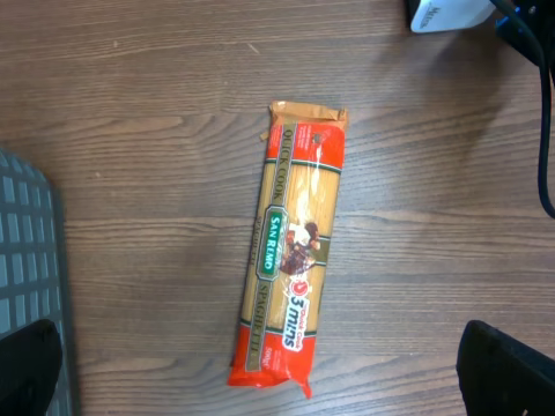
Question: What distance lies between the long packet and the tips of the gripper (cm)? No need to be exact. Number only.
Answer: 31

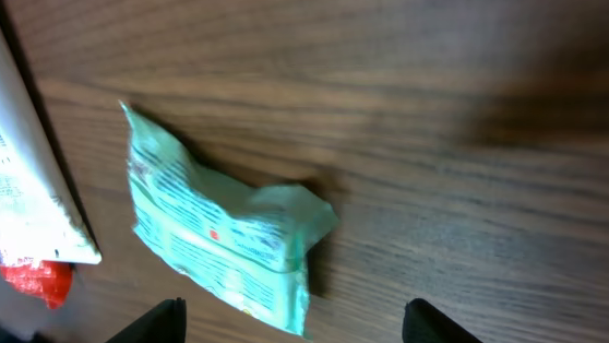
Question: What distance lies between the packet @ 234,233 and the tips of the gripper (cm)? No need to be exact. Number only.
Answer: 6

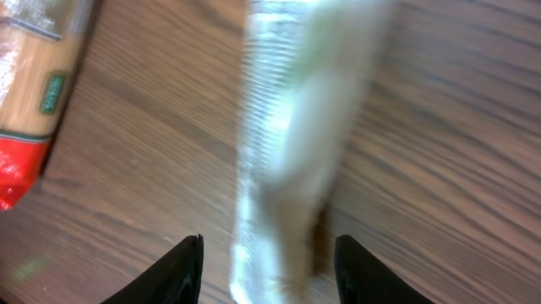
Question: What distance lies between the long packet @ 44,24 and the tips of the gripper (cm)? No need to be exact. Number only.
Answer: 17

